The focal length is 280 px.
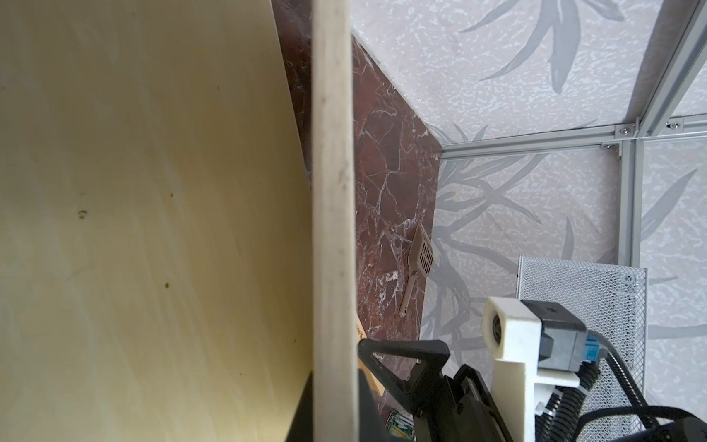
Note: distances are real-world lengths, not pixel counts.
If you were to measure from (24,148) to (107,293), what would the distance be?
0.252 feet

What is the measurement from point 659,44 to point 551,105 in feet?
0.545

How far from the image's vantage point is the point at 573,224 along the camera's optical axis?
0.645 meters

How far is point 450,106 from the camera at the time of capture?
24.94 inches

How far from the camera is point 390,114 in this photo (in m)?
0.531

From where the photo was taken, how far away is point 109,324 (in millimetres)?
149

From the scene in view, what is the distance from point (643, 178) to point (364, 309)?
597 millimetres

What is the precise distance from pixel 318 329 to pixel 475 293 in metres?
0.752

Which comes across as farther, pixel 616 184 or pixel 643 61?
pixel 616 184

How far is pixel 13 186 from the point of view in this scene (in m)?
0.119

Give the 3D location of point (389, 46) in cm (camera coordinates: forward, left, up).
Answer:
(48.4, -6.0, 27.8)

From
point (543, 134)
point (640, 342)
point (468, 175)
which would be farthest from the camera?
point (468, 175)

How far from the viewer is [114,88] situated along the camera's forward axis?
15.6 cm

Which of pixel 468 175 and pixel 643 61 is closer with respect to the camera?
pixel 643 61

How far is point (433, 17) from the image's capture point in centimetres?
42.4

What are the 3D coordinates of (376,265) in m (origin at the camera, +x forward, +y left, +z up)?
(0.518, -0.042, -0.077)

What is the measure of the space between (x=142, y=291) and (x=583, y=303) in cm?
67.8

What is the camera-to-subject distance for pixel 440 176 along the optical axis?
0.837m

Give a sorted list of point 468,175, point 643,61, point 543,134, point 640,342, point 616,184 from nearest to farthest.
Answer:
1. point 643,61
2. point 640,342
3. point 616,184
4. point 543,134
5. point 468,175

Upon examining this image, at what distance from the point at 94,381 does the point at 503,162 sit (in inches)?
32.70

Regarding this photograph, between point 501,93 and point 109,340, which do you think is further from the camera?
point 501,93

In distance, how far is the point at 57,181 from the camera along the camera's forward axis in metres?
0.132

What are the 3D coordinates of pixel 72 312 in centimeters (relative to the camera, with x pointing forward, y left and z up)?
(13.5, 14.7, -4.5)
